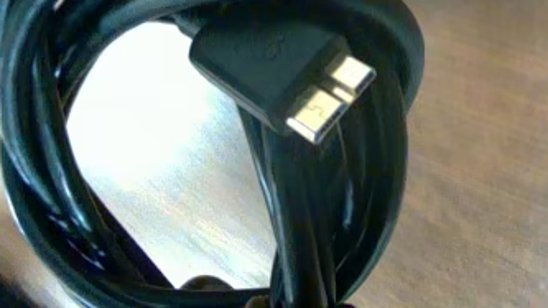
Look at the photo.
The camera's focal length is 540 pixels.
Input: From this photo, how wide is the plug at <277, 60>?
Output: Roughly 16 millimeters.
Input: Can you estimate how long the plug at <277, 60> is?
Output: Estimated 24 millimeters.
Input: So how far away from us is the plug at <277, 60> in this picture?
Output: Its depth is about 77 millimeters.
